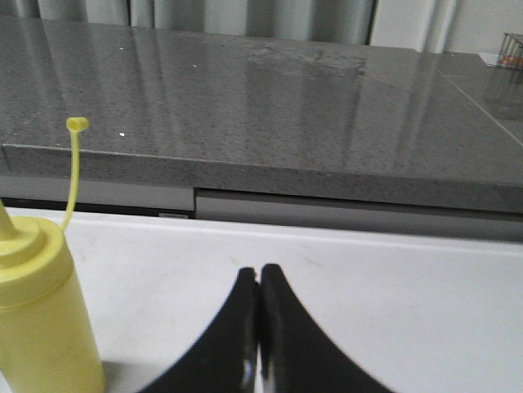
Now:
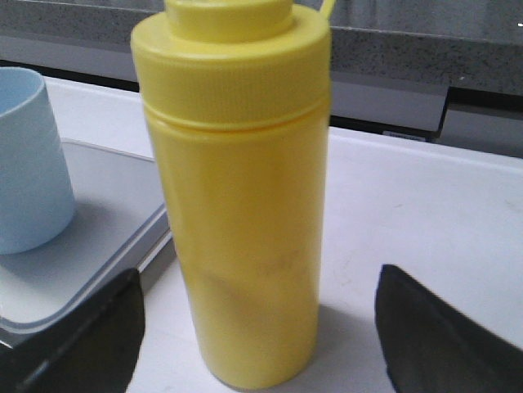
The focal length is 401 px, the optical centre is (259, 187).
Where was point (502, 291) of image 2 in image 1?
hidden
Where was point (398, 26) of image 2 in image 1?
[151, 149]
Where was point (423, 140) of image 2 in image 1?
[186, 217]
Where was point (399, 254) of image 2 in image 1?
[163, 312]
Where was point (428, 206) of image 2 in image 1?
[184, 271]
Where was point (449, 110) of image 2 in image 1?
[198, 198]
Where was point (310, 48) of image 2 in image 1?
[52, 260]
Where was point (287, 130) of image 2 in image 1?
[47, 296]
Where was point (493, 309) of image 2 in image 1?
hidden
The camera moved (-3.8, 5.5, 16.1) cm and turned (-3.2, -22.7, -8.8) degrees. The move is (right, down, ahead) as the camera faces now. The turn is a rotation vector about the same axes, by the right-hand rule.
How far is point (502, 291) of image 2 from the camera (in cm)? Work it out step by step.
Same point in image 1: hidden, so can't triangulate
Depth ≈ 23.7 cm
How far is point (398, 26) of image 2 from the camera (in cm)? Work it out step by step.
Same point in image 1: (151, 149)
Lens distortion: small
With the camera's turn undone = (151, 149) rotated by (3.2, 22.7, 8.8) degrees = (321, 124)
Parallax in y = 124 − 26 = 98 px
Pixels from centre = 124 − 187 = -63 px
Depth = (focal length × move down − pixels from centre × move ahead) ÷ parallax = (401 × 5.5 − (-63) × 16.1) ÷ 98 = (2205.5 − (-1014.3)) ÷ 98 = 3219.8 ÷ 98 = 32.9 cm
